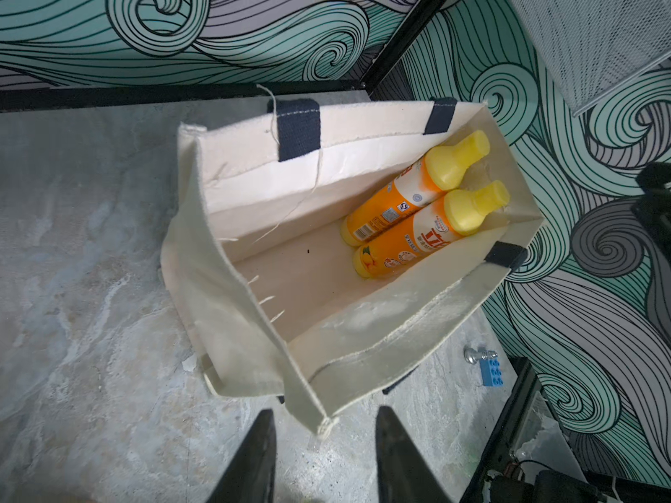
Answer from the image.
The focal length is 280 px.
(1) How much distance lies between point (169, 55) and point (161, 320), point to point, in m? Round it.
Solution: 0.34 m
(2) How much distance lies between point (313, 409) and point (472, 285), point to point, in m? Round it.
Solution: 0.19 m
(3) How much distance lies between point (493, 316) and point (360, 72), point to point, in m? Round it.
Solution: 0.64 m
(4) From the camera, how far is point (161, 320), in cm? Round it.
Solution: 30 cm
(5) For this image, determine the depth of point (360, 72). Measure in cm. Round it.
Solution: 68 cm
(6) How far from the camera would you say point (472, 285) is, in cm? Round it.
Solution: 25 cm
